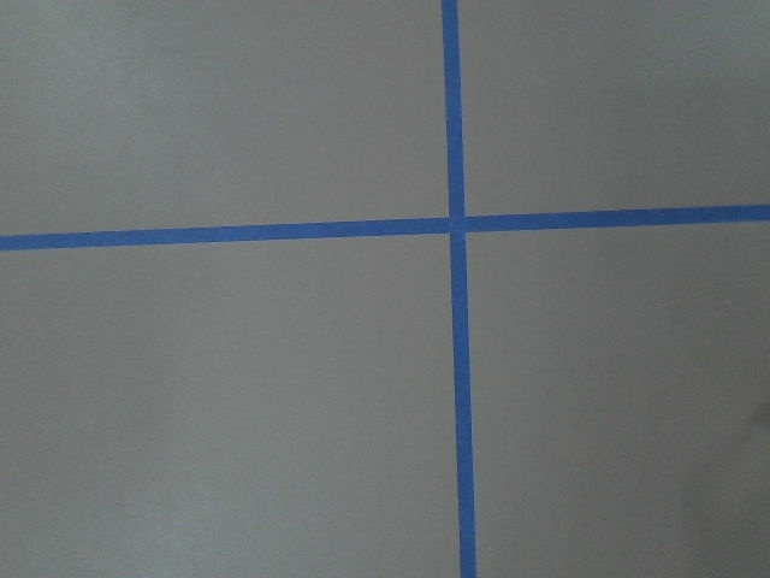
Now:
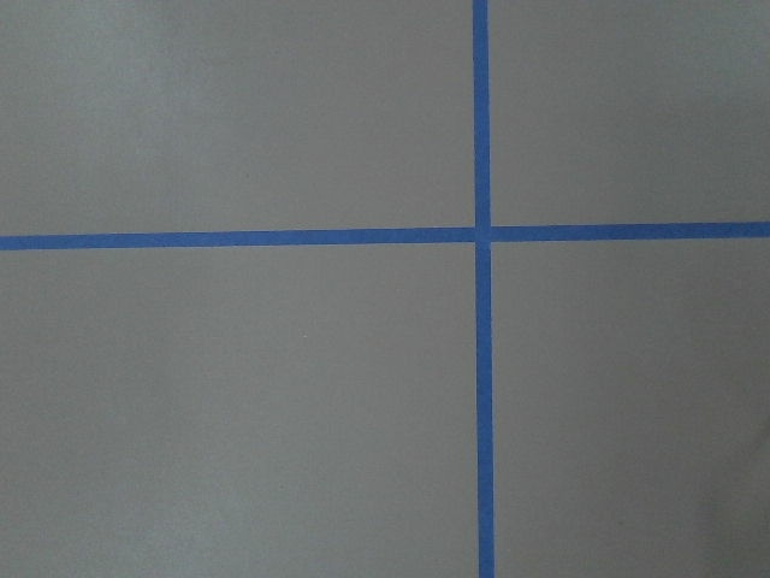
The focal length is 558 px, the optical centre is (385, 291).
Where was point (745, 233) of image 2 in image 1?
[727, 217]
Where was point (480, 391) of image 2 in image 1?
[458, 387]
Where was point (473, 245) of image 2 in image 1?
[447, 236]
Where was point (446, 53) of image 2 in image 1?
[416, 36]
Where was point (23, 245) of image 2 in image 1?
out of view
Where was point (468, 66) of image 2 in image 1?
[438, 50]
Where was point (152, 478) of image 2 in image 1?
[123, 484]
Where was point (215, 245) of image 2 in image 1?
[181, 242]
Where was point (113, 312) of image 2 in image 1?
[78, 314]
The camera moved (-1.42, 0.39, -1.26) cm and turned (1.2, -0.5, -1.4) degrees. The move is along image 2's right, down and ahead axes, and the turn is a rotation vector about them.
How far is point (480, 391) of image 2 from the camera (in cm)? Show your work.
Match in image 1: (458, 387)
Lens distortion: small
Without the rotation = (458, 387) rotated by (-1.2, 0.5, 1.4) degrees = (461, 401)
Shift in x = 461 − 480 = -19 px
Pixels from centre = 461 − 385 = 76 px
Depth = (focal length × move right − pixels from centre × move ahead) / shift = (558 × (-1.42) − 76 × (-1.26)) / (-19) = (-792.36 − (-95.76)) / (-19) = -696.6 / (-19) = 36.7 cm
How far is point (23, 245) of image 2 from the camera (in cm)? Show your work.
Match in image 1: out of view, so can't triangulate
Depth by eye ≈ 39.6 cm
